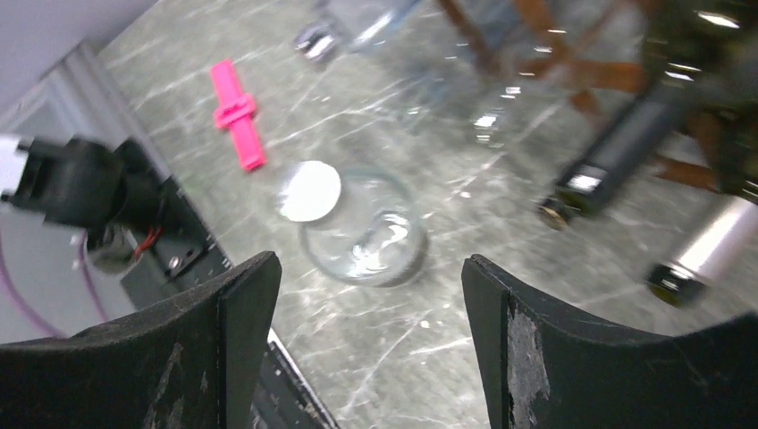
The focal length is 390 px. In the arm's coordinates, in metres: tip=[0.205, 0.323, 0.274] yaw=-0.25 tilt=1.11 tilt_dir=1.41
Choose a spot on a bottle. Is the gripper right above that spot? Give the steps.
Bottle: at (698, 39)
Where the gripper would land: (426, 288)
Gap right in the image ≈ 0.146 m
Gap up in the image ≈ 0.102 m
Image right, in the arm's axes = (cos(yaw), sin(yaw)) = (cos(-0.25), sin(-0.25)) = (0.969, -0.247)
Image up, in the arm's axes = (-sin(yaw), cos(yaw)) = (0.247, 0.969)
Move = gap right × image right + gap up × image up = 0.146 × (0.969, -0.247) + 0.102 × (0.247, 0.969) = (0.167, 0.063) m
New position = tip + move = (0.205, 0.323) + (0.167, 0.063) = (0.372, 0.386) m
Distance to move = √(0.167² + 0.063²) = 0.178 m
Lined up (within 0.02 m)? 0.178 ≥ 0.02, so no
